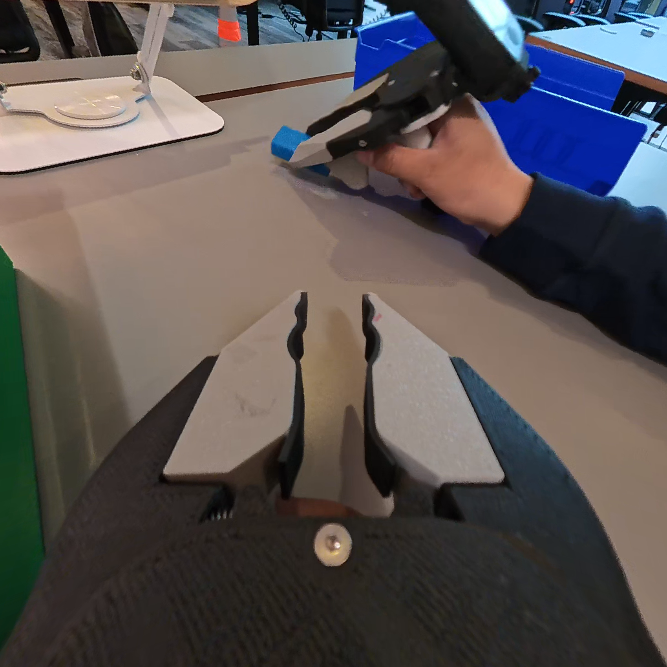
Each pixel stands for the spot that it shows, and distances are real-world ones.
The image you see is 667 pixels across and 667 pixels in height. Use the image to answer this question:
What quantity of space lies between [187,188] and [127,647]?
1.032ft

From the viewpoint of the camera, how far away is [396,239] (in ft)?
0.93

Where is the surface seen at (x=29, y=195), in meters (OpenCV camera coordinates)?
(-0.239, -0.109, 0.247)

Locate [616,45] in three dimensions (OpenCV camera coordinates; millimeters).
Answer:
(1342, -1369, 1434)

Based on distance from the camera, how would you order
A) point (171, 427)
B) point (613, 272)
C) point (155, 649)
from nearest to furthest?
point (155, 649) → point (171, 427) → point (613, 272)

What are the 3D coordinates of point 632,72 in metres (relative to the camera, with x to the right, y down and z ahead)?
(1.121, -0.984, 1.139)

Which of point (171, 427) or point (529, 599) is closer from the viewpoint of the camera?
point (529, 599)

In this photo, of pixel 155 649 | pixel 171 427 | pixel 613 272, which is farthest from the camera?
pixel 613 272

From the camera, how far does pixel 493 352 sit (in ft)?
0.74

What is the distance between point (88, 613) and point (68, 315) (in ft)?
0.67

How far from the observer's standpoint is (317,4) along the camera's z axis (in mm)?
2241

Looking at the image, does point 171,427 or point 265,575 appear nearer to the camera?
point 265,575

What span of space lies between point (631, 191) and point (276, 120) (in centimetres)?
48.2

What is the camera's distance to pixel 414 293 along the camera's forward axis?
24.8 cm

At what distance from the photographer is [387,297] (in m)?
0.24

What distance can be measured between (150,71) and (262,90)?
5.86 inches

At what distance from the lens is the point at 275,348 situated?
9.8 cm

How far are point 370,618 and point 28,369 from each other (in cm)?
21.2

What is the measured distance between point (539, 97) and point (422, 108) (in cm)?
14.5

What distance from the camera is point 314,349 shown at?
20.5 centimetres

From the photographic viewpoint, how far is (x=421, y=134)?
0.24 meters

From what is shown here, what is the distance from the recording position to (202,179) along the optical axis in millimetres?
293

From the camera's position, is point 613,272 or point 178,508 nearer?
point 178,508
